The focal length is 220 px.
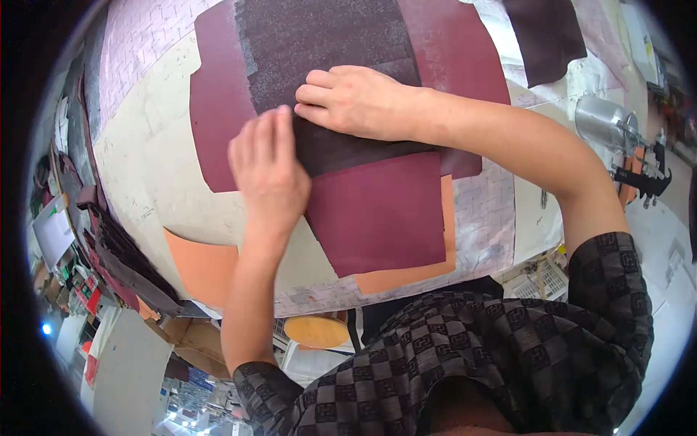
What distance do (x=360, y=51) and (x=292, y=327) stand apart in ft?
3.138

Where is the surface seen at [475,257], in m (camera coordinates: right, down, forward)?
(0.234, 0.089, 0.443)

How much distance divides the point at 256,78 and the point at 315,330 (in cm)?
86.2

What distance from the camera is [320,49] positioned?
22.3 cm

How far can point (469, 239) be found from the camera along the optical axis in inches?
16.52

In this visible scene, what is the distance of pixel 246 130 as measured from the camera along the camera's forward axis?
224mm

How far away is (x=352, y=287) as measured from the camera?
1.541 ft

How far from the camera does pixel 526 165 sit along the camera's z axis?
18.5 cm

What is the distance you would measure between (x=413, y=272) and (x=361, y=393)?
1.245 ft

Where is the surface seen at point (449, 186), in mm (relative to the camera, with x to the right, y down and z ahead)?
(135, -50, 353)

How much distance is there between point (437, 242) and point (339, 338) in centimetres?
72.8

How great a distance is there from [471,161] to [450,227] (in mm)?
130

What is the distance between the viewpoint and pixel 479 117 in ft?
0.631

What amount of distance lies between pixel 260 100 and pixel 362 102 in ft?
0.501

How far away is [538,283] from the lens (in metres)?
1.525

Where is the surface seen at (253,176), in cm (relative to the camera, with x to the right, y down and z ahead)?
(-13.4, -4.7, 23.4)

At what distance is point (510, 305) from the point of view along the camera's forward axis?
20.4cm

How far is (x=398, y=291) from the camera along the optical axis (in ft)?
1.611
